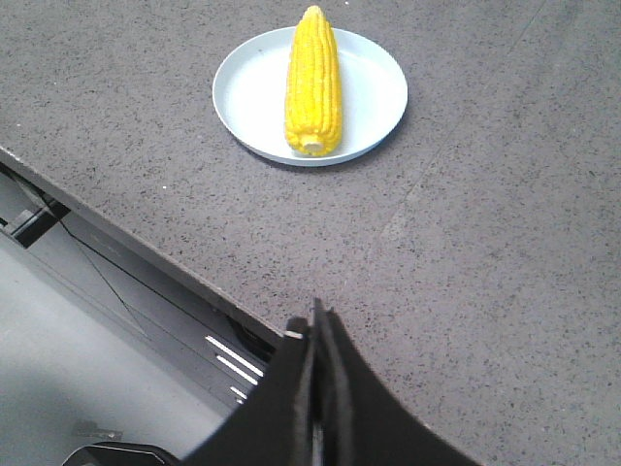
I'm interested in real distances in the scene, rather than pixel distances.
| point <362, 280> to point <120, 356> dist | 101 cm. |
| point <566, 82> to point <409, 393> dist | 36 cm. |
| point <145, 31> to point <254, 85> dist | 15 cm. |
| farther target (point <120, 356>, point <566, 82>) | Point <120, 356>. |
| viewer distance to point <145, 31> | 53 cm. |
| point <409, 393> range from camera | 32 cm. |
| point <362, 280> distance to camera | 36 cm. |
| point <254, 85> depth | 48 cm. |
